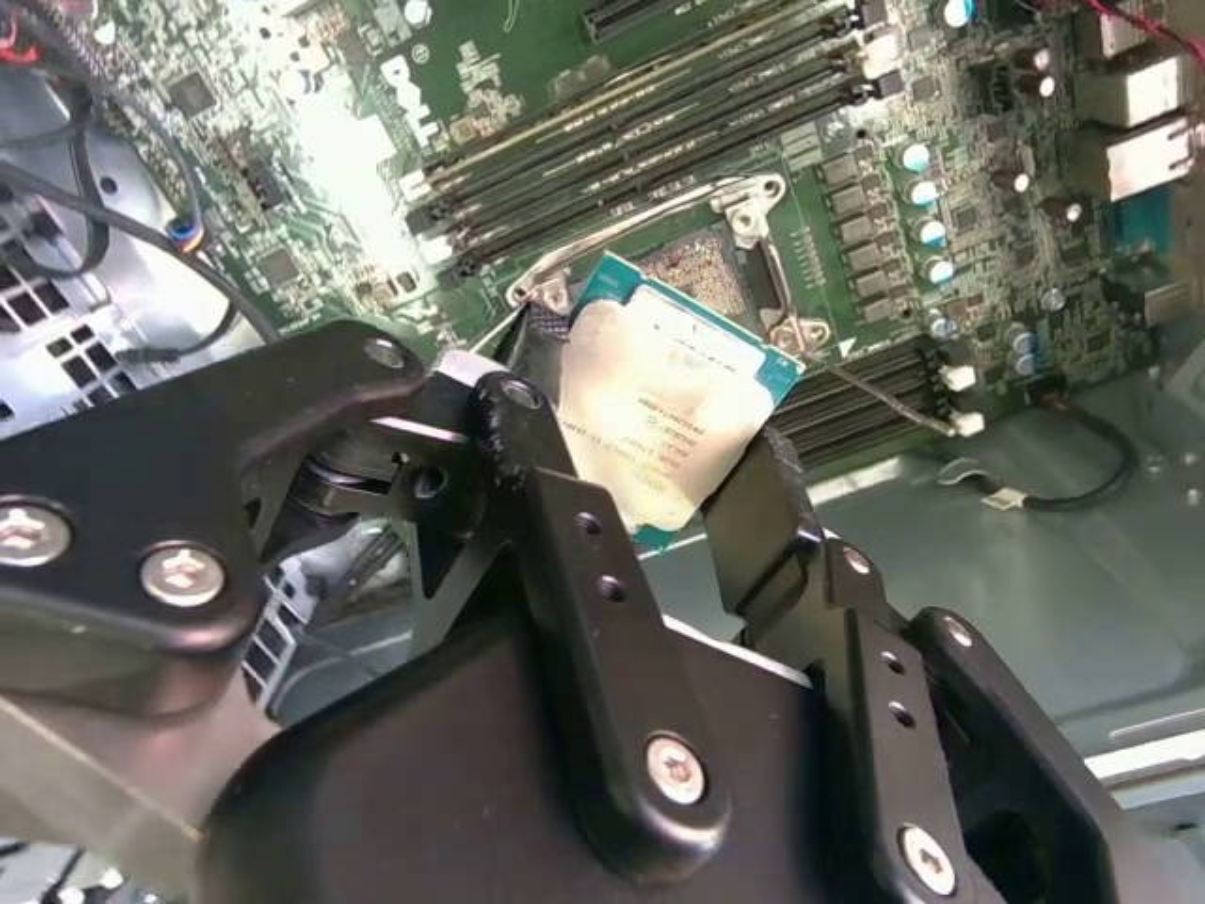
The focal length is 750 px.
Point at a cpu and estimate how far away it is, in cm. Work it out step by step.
Location: (661, 426)
Edges: (568, 330), (735, 464)
Size in pixels = √((735 − 568)² + (464 − 330)²) = 214 px
Real size ≈ 4.4 cm
Depth = focal length × real size ÷ size in pixels = 750 × 4.4 ÷ 214 = 15.4 cm
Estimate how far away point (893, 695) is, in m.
0.09
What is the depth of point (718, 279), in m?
0.26
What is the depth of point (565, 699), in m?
0.07
